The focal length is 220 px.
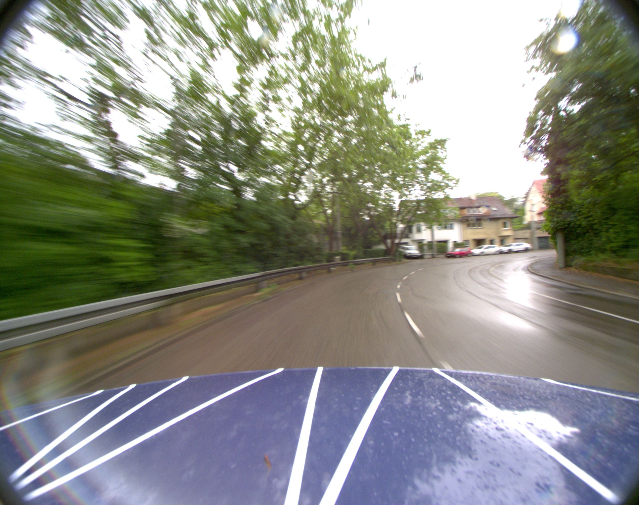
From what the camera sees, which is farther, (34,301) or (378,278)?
(378,278)

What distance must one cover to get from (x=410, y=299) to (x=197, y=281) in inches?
308

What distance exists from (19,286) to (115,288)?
1536 mm

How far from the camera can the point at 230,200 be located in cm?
933

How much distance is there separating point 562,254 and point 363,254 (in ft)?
55.1

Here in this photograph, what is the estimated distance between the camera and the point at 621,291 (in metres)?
7.96

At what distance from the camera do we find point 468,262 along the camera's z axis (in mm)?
25286

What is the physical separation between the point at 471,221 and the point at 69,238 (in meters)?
45.3

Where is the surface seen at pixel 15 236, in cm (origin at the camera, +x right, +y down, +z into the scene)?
(-616, -37, 453)

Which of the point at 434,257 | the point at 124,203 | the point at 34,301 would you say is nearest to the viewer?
the point at 34,301

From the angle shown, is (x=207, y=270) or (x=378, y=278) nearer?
(x=207, y=270)

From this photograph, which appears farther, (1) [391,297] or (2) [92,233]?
(1) [391,297]

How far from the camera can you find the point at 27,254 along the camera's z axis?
3.98 metres

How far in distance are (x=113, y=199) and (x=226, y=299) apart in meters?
4.42

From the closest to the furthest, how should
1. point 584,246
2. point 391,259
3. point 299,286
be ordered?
1. point 299,286
2. point 584,246
3. point 391,259

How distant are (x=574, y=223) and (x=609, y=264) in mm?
3644

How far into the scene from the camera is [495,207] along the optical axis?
129 feet

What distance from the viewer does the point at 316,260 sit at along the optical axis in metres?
17.8

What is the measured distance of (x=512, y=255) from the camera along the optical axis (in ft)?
110

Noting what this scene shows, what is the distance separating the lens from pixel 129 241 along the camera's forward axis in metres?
5.89

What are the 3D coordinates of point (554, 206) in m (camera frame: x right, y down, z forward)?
(13.43, -2.77, 12.90)

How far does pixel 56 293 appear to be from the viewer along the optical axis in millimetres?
4382

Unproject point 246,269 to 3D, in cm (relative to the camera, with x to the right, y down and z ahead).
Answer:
(-358, 68, 1089)
